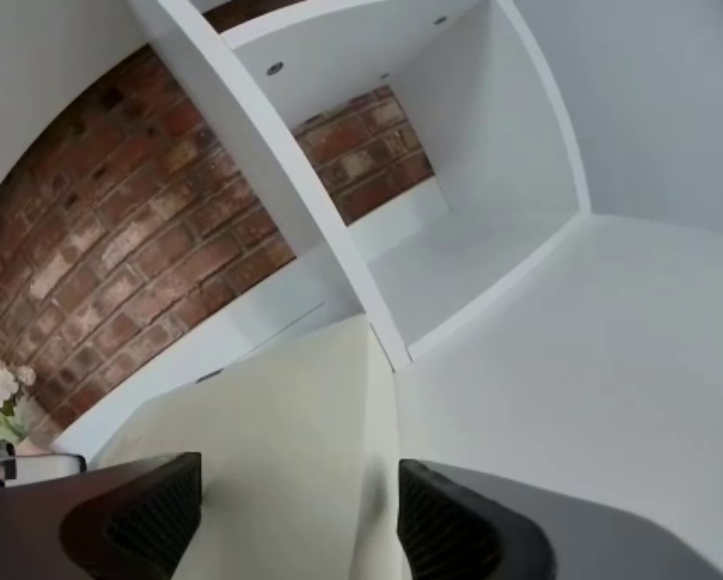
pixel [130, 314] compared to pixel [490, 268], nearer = pixel [490, 268]
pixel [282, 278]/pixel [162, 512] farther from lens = pixel [282, 278]
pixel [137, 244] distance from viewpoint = 0.345m
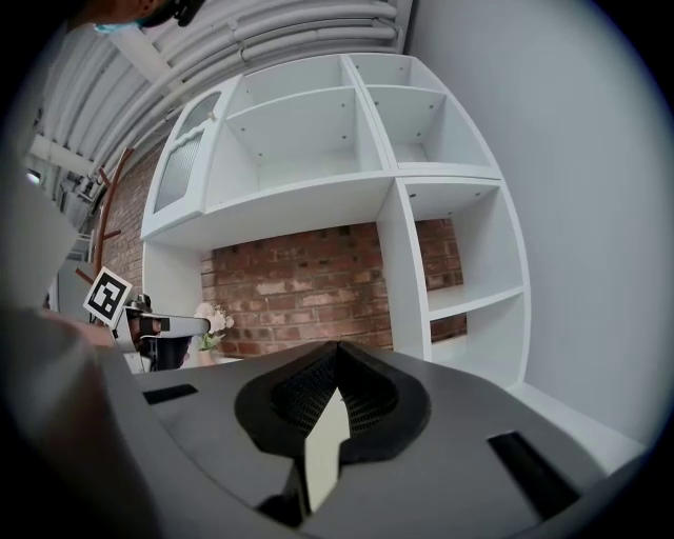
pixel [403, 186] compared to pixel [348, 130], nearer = pixel [403, 186]
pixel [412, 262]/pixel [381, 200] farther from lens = pixel [381, 200]
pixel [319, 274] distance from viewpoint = 0.578m
